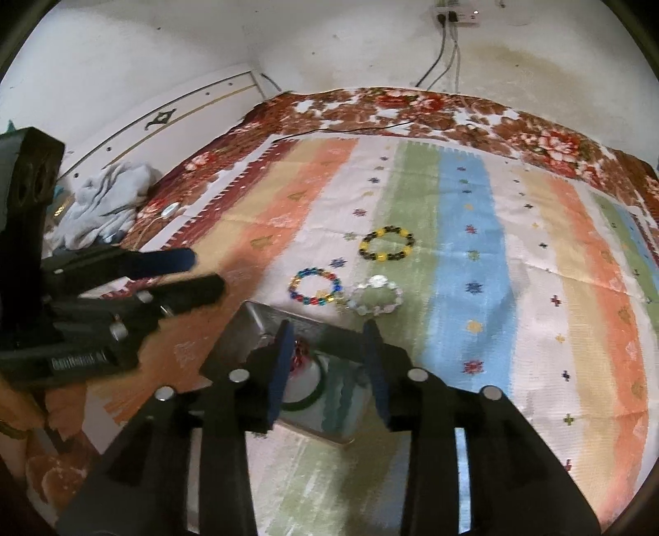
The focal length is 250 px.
Judging by eye, the surface at (x=525, y=155) is 0.55 m from the camera.
Judging by eye, the surface at (x=388, y=288) is 0.31 m from the camera.
Judging by eye, the surface at (x=354, y=63) is 0.84 m from the camera.
